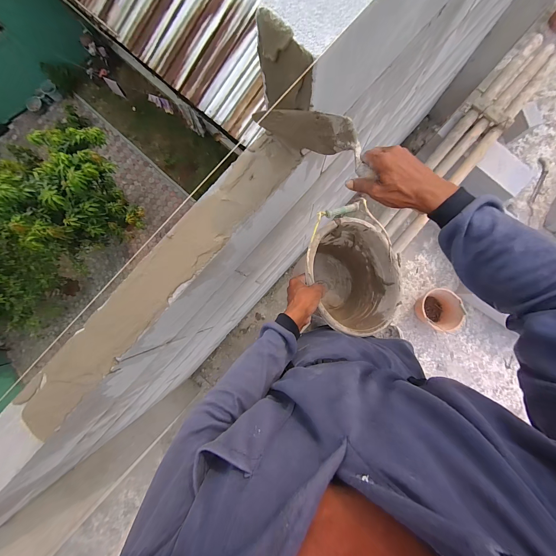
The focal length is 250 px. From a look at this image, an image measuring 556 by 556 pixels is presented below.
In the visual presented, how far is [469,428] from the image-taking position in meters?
0.20

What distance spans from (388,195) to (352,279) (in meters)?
0.43

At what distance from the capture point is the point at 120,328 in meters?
0.47

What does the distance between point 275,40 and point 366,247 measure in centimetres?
50.8

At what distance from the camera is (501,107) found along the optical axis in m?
1.55

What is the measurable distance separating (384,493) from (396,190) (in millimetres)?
346

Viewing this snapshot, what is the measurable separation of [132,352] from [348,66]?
59.8 cm

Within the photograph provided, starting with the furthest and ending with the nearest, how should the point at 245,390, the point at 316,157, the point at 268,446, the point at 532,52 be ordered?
the point at 532,52, the point at 316,157, the point at 245,390, the point at 268,446

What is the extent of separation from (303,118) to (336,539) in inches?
17.78

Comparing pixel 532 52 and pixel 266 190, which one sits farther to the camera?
pixel 532 52

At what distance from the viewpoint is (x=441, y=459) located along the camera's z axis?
0.18 meters

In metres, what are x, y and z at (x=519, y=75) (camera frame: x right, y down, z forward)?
(1.507, -1.259, 1.579)

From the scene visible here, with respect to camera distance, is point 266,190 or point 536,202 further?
point 536,202

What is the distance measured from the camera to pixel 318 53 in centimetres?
28.3

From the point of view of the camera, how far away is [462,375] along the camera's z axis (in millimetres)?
1881

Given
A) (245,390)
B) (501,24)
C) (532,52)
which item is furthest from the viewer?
(532,52)

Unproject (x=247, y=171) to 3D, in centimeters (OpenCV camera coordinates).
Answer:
(-5.8, -20.3, 48.3)

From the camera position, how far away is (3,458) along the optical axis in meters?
0.47

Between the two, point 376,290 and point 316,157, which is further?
point 376,290

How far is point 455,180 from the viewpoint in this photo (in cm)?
146.0

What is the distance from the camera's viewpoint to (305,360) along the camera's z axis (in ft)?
1.60

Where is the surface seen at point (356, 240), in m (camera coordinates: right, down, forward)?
(0.216, -0.103, 0.696)

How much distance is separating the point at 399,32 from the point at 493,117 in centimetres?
161.9
